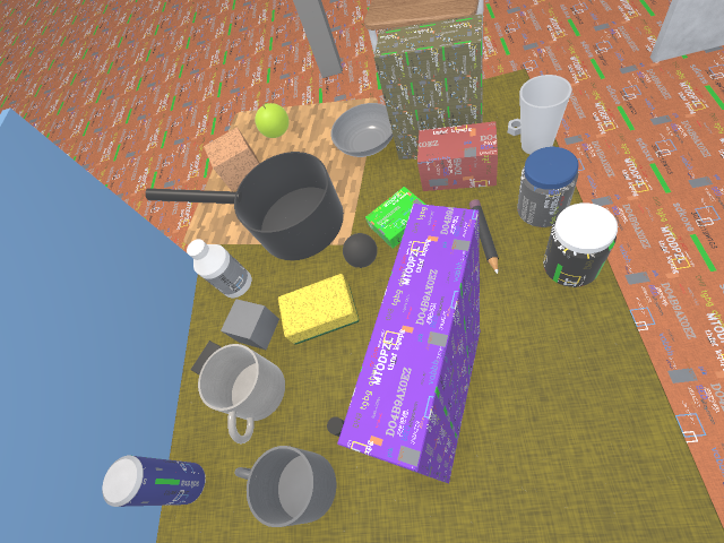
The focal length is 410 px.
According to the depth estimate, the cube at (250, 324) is 618 millimeters from the camera.
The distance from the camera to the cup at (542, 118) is 621 millimeters.
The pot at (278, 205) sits 791 millimeters from the camera.
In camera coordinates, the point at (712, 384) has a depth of 1151 millimeters.
